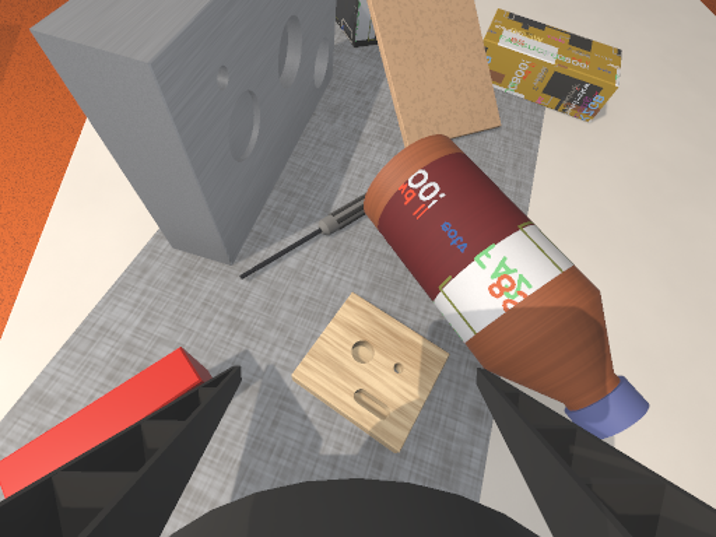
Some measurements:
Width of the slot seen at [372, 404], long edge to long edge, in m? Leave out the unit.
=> 0.007
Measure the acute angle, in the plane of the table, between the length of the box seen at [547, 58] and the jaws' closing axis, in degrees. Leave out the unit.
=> 23
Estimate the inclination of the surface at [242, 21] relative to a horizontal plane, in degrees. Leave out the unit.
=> 90
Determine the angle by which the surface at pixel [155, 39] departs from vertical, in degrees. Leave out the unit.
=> 90
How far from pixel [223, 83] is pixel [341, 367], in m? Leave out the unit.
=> 0.136
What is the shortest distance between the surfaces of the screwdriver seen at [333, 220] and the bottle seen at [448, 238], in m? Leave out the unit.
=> 0.007
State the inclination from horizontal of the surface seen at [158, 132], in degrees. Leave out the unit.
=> 90
